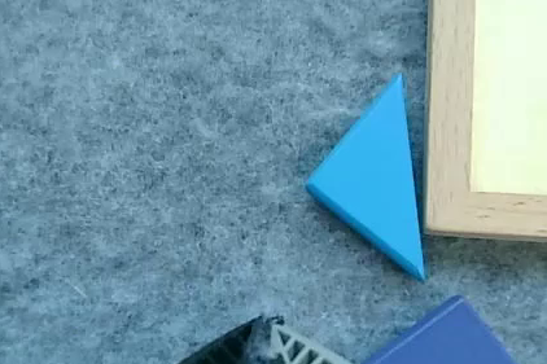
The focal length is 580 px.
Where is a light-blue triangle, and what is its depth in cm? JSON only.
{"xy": [363, 182], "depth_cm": 12.7}
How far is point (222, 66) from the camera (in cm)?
14.1
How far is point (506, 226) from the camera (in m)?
0.125
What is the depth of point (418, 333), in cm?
12.2
